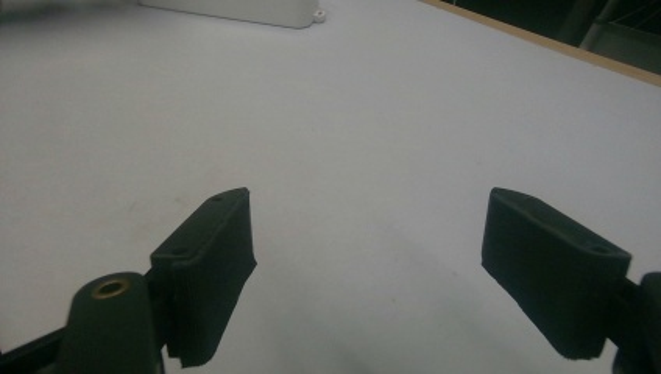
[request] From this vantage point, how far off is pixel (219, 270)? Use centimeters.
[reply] 7 centimeters
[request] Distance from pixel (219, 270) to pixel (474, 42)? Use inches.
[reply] 16 inches
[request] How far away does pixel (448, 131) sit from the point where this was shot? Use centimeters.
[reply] 26 centimeters
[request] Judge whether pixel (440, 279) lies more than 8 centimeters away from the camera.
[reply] Yes
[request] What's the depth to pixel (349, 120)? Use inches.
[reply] 10 inches
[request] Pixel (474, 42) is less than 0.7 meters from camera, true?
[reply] Yes
